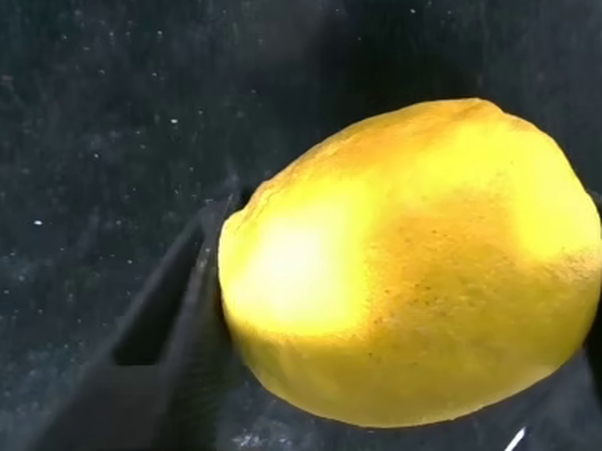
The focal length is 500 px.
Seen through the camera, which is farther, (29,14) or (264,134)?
(264,134)

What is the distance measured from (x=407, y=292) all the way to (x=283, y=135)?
66mm

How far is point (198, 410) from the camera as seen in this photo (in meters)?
0.08

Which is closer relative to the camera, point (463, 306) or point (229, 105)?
point (463, 306)

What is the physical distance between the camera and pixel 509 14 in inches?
5.64

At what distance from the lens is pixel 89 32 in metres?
0.11

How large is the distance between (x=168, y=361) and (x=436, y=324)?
41 millimetres

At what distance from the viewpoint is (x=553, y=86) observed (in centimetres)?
15.4

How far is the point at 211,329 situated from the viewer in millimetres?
87

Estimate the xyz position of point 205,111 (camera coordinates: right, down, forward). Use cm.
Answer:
(-2.2, -2.7, 12.0)

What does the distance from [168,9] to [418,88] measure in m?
0.07

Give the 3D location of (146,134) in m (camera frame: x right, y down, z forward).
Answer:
(-0.034, -0.021, 0.116)

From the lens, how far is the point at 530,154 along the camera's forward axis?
78mm

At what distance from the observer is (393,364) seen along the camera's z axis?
0.08 m

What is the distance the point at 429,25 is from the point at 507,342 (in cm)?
9.5

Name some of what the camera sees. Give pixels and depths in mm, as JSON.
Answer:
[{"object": "yellow lemon", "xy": [409, 279], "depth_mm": 74}]

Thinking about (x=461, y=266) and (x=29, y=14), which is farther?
(x=29, y=14)

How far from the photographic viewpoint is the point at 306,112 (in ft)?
0.42
